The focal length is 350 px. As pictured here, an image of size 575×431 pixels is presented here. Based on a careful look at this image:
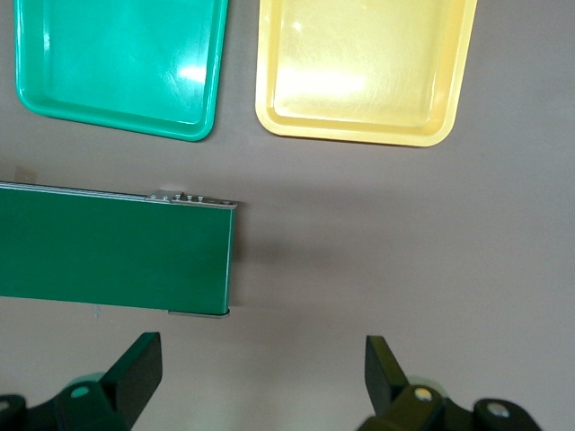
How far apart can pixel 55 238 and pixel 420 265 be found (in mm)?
516

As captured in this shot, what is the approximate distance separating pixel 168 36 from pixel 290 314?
1.433 ft

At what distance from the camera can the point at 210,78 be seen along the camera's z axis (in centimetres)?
45.2

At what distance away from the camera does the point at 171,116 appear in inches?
18.74

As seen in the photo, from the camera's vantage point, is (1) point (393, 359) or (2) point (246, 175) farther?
(2) point (246, 175)

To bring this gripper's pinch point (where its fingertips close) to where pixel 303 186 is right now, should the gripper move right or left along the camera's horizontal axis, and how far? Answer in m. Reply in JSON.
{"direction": "right", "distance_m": 0.030}

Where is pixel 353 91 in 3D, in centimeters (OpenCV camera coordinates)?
(8.7, -17.2, 47.3)

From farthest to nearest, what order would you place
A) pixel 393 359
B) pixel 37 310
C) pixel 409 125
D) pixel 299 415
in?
1. pixel 299 415
2. pixel 37 310
3. pixel 409 125
4. pixel 393 359

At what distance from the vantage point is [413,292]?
0.550m

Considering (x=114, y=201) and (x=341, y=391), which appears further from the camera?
(x=341, y=391)

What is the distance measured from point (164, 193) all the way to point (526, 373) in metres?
0.667

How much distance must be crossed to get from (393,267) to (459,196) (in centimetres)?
14.4

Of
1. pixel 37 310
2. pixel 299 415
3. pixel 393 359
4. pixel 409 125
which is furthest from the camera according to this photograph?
pixel 299 415

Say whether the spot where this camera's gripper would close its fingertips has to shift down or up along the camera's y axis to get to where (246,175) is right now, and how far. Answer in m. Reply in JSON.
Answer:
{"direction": "up", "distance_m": 0.119}

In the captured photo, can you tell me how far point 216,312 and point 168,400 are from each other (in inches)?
9.54

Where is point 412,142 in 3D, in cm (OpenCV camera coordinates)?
(16.7, -10.1, 47.0)

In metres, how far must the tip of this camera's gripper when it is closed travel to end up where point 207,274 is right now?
0.317

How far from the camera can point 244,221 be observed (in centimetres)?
51.6

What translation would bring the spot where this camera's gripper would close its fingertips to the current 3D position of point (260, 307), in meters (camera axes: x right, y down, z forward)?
(-0.035, 0.084, 0.387)

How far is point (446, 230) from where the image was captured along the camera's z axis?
1.725ft

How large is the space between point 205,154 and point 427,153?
31.7cm

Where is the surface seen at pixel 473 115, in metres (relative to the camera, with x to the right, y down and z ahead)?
(0.257, -0.143, 0.485)

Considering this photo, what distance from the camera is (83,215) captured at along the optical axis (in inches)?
17.28

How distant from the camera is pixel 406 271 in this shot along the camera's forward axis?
1.775 feet

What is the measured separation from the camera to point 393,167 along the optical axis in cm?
50.1

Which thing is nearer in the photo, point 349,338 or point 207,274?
point 207,274

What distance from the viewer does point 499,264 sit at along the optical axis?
542 mm
